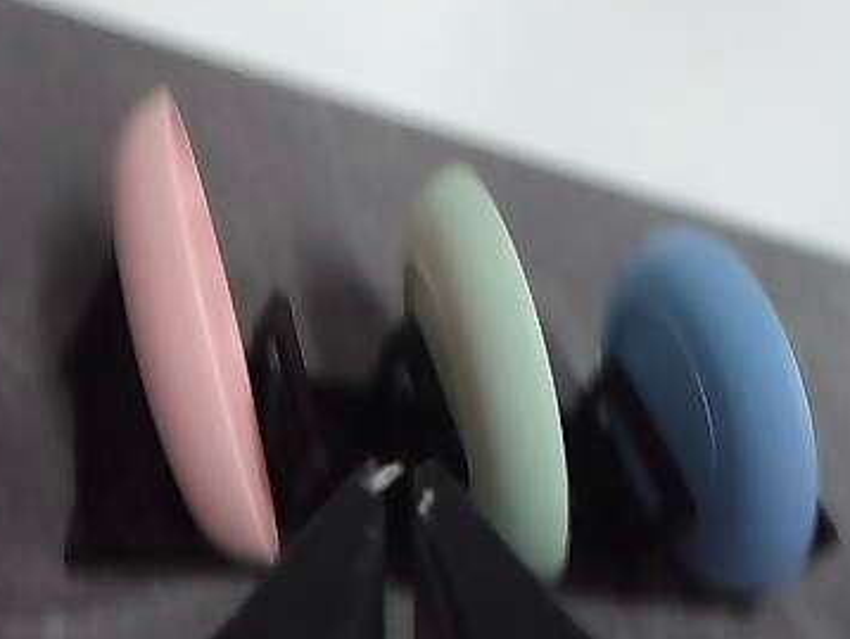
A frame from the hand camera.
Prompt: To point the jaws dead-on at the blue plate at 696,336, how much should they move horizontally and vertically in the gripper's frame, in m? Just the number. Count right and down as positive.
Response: (+0.138, +0.148)

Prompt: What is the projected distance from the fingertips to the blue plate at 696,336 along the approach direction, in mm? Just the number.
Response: 354

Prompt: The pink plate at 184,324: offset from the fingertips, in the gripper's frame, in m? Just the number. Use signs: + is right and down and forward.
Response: (-0.072, +0.077, +0.215)

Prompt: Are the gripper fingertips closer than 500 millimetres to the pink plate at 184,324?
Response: yes

